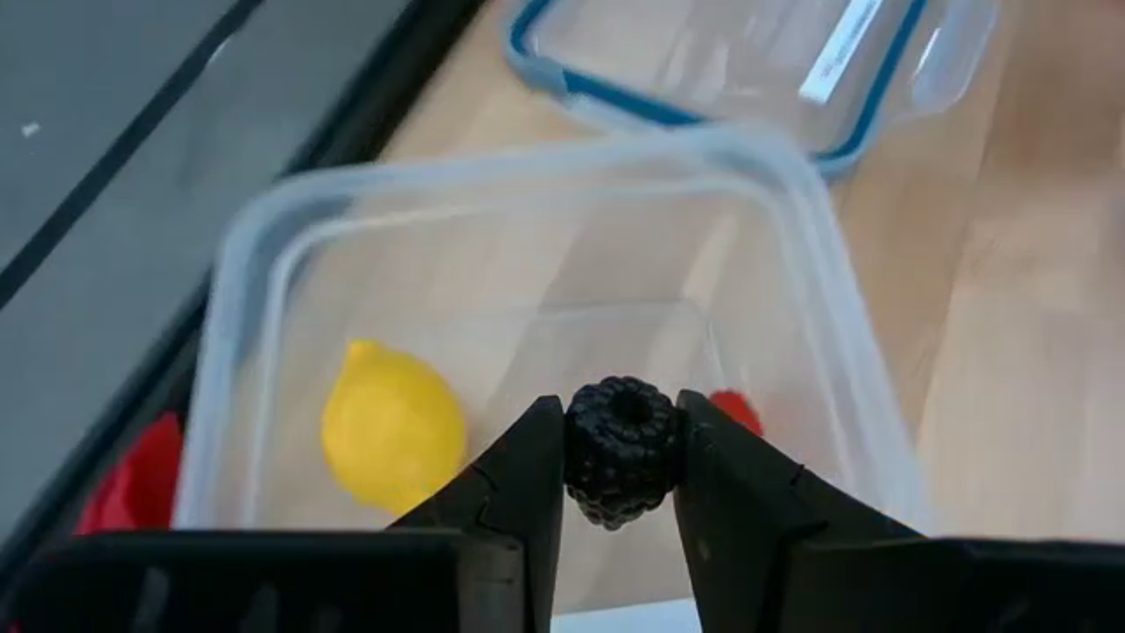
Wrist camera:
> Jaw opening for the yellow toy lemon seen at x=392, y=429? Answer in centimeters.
approximately 4.2 centimeters
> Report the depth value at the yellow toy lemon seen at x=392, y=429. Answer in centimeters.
approximately 16.3 centimeters
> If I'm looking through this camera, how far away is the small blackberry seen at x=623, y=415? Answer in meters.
approximately 0.100 meters
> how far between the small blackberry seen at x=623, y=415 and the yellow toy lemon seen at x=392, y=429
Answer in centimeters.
approximately 8.8 centimeters
